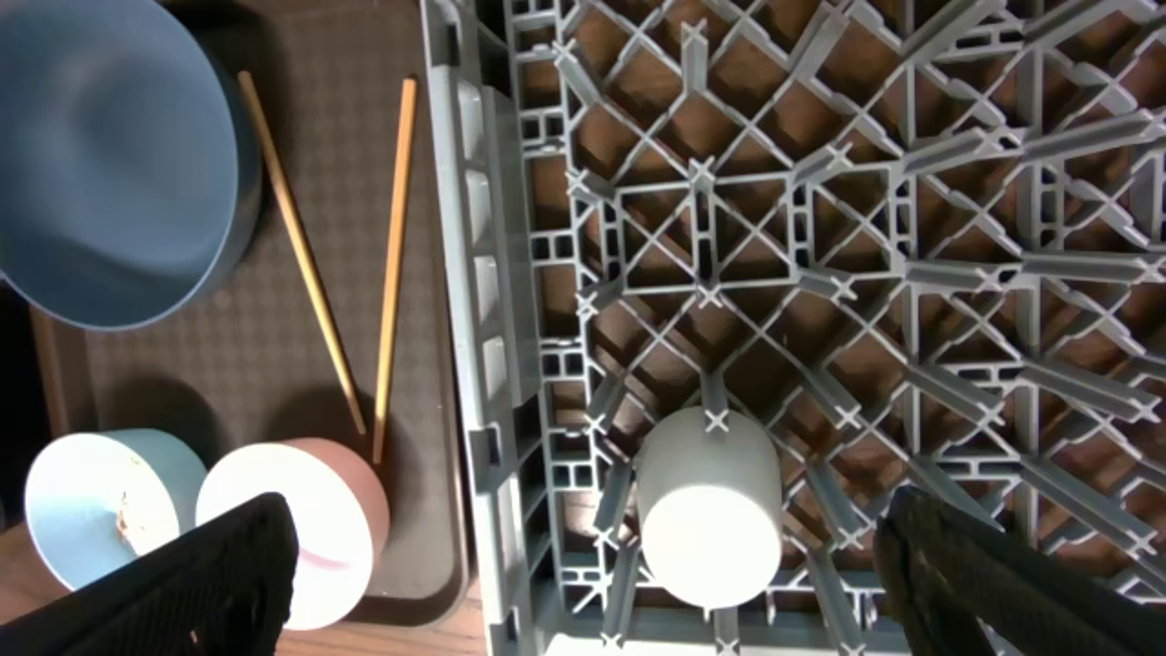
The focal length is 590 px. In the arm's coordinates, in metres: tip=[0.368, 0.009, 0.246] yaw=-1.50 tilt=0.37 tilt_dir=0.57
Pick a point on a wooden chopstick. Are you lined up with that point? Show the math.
Wooden chopstick: at (301, 246)
Where the gripper would land: (659, 343)
Error right in the picture ≈ -0.229 m
Error up in the picture ≈ 0.055 m
Picture right, in the arm's axes = (cos(yaw), sin(yaw)) = (cos(-1.50), sin(-1.50)) = (0.071, -0.997)
Picture up, in the arm's axes = (-sin(yaw), cos(yaw)) = (0.997, 0.071)
Move = error right · picture right + error up · picture up = -0.229 · (0.071, -0.997) + 0.055 · (0.997, 0.071) = (0.039, 0.232) m
Goal = tip + move = (0.368, 0.009) + (0.039, 0.232) = (0.407, 0.241) m
Length of the move = √(0.039² + 0.232²) = 0.235 m
Lined up (within 0.02 m)? 0.235 ≥ 0.02, so no
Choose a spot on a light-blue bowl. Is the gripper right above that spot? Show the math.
Light-blue bowl: at (132, 174)
Where the gripper would land: (659, 343)
Error right in the picture ≈ -0.355 m
Error up in the picture ≈ 0.105 m
Picture right, in the arm's axes = (cos(yaw), sin(yaw)) = (cos(-1.50), sin(-1.50)) = (0.071, -0.997)
Picture up, in the arm's axes = (-sin(yaw), cos(yaw)) = (0.997, 0.071)
Move = error right · picture right + error up · picture up = -0.355 · (0.071, -0.997) + 0.105 · (0.997, 0.071) = (0.079, 0.361) m
Goal = tip + move = (0.368, 0.009) + (0.079, 0.361) = (0.447, 0.370) m
Length of the move = √(0.079² + 0.361²) = 0.370 m
Lined up (within 0.02 m)? 0.370 ≥ 0.02, so no
